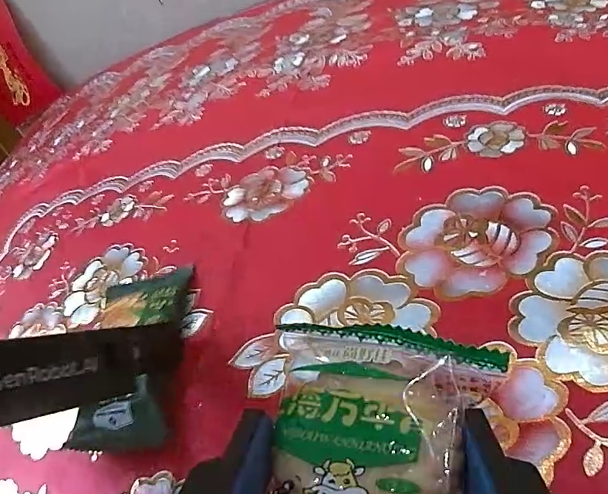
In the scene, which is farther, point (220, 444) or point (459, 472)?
point (220, 444)

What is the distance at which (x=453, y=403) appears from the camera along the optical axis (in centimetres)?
10.7

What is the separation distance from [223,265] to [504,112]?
15.8 cm

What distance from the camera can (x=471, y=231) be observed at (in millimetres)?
178

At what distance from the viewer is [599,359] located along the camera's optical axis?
124 millimetres

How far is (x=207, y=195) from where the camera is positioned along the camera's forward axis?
27.0 centimetres

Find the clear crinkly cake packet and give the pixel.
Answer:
[369,462]

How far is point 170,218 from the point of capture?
0.887ft

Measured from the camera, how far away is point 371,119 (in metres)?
0.257

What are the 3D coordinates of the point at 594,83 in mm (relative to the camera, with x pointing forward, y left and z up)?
(210, -151, 93)

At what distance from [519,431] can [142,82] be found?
494mm

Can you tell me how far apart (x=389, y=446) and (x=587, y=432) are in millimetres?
64

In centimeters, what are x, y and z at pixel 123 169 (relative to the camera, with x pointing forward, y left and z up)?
(34.5, 13.9, 6.1)

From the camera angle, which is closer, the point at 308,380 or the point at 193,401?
the point at 308,380

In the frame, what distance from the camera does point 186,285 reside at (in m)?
0.222

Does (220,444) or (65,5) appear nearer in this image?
(220,444)

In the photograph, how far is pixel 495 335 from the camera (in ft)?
0.477

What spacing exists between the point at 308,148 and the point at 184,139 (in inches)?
4.65
